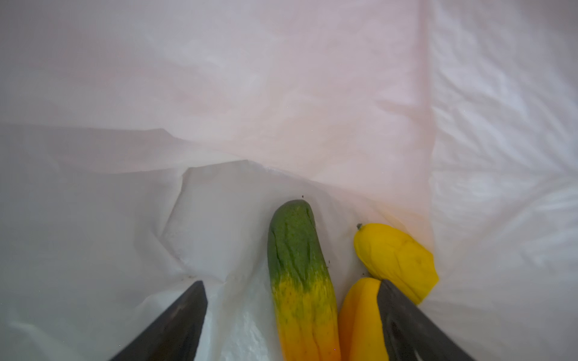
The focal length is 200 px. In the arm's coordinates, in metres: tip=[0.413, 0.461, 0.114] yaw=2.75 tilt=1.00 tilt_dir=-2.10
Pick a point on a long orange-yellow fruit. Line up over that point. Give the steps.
Long orange-yellow fruit: at (302, 287)
Where the gripper would land: (269, 294)
Gap right in the image ≈ 0.022 m
Gap up in the image ≈ 0.004 m
Image right, in the arm's axes = (cos(yaw), sin(yaw)) = (cos(2.75), sin(2.75)) = (-0.924, 0.382)
Image up, in the arm's axes = (-sin(yaw), cos(yaw)) = (-0.382, -0.924)
Move = gap right × image right + gap up × image up = 0.022 × (-0.924, 0.382) + 0.004 × (-0.382, -0.924) = (-0.022, 0.005) m
Target = tip + move = (0.413, 0.461) + (-0.022, 0.005) = (0.391, 0.466) m
Distance to move = √((-0.022)² + 0.005²) = 0.023 m
Lined up before moving (within 0.02 m)? 0.023 ≥ 0.02, so no
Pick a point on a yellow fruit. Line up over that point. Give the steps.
Yellow fruit: at (396, 260)
Where the gripper would land: (269, 294)
Gap right in the image ≈ 0.106 m
Gap up in the image ≈ 0.024 m
Image right, in the arm's axes = (cos(yaw), sin(yaw)) = (cos(2.75), sin(2.75)) = (-0.924, 0.382)
Image up, in the arm's axes = (-sin(yaw), cos(yaw)) = (-0.382, -0.924)
Move = gap right × image right + gap up × image up = 0.106 × (-0.924, 0.382) + 0.024 × (-0.382, -0.924) = (-0.107, 0.018) m
Target = tip + move = (0.413, 0.461) + (-0.107, 0.018) = (0.306, 0.479) m
Distance to move = √((-0.107)² + 0.018²) = 0.109 m
Lined up before moving (within 0.02 m)? 0.109 ≥ 0.02, so no
